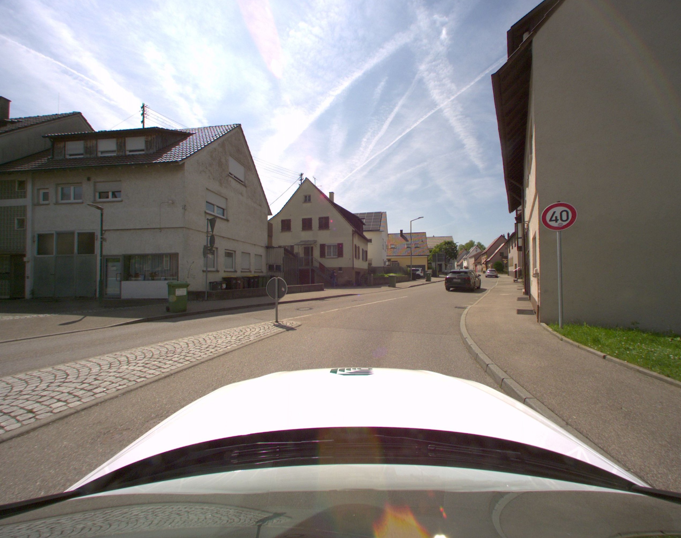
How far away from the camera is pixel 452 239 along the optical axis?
67.0 metres

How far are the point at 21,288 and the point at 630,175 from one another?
25.6m

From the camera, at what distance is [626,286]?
5.36m

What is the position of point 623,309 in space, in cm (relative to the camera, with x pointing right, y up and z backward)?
(604, -85, -536)

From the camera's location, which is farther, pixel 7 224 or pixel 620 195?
pixel 7 224

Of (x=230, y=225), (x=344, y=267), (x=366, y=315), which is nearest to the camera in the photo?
(x=366, y=315)

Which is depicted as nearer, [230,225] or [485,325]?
[485,325]

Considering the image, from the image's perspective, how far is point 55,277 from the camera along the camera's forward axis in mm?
13228

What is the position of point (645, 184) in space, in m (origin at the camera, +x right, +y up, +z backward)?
(6.35, 1.74, -5.23)

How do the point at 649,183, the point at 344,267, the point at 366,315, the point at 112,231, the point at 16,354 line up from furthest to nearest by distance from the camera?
the point at 344,267 → the point at 112,231 → the point at 366,315 → the point at 649,183 → the point at 16,354

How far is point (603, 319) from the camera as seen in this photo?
556 cm

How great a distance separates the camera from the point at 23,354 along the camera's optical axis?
4.84 metres

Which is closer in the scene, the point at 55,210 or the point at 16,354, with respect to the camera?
the point at 16,354

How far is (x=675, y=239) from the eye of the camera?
16.3 ft

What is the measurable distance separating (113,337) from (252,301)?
6.07 m

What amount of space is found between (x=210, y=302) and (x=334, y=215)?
52.1 ft

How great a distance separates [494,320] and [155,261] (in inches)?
575

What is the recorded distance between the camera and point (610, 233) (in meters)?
5.52

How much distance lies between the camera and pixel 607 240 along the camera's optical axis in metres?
5.54

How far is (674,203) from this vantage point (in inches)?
196

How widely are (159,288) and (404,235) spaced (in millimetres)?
44184

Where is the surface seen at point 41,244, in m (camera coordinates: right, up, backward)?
(-15.22, 1.23, -13.69)

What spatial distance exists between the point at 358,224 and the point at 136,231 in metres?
19.3
